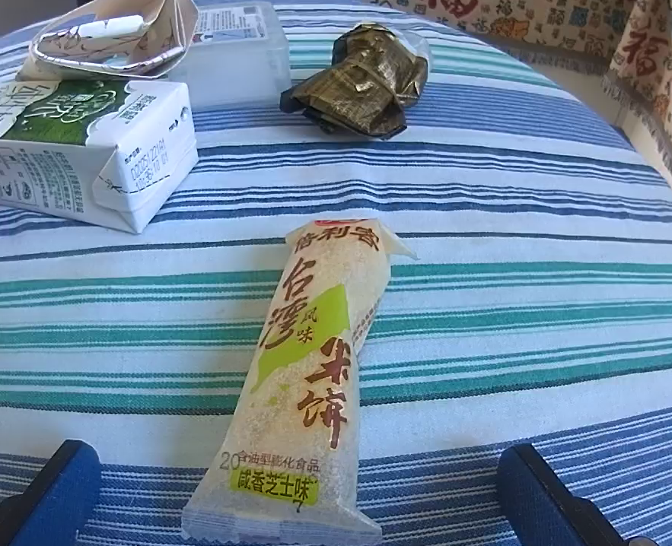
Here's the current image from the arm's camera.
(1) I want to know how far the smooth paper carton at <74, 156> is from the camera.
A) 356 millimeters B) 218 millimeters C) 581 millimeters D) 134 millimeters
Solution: D
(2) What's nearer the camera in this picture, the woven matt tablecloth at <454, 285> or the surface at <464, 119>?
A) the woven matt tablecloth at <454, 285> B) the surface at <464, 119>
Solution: A
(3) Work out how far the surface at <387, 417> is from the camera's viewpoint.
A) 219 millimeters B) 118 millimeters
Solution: B
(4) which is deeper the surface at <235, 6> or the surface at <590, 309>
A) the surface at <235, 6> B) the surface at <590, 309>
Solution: A
